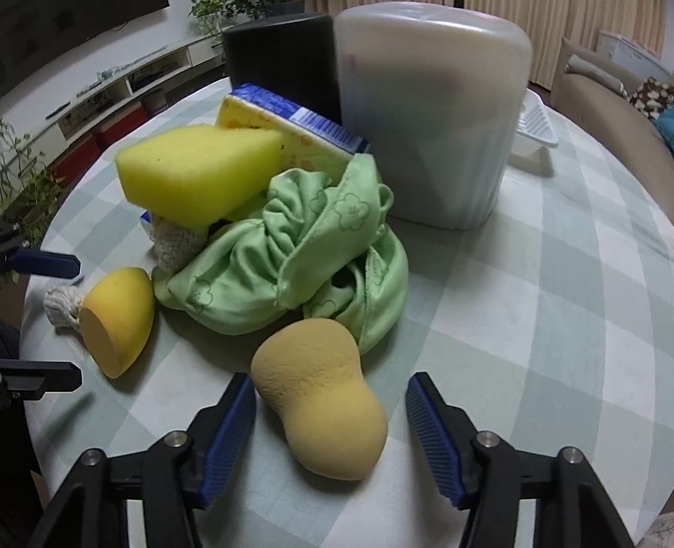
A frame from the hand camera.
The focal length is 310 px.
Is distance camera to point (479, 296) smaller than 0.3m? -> yes
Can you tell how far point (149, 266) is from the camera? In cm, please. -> 17.1cm
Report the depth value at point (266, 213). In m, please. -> 0.112m
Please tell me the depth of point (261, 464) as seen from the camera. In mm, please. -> 104mm
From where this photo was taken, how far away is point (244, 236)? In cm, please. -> 11.2cm
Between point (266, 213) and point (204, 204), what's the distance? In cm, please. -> 2.4cm
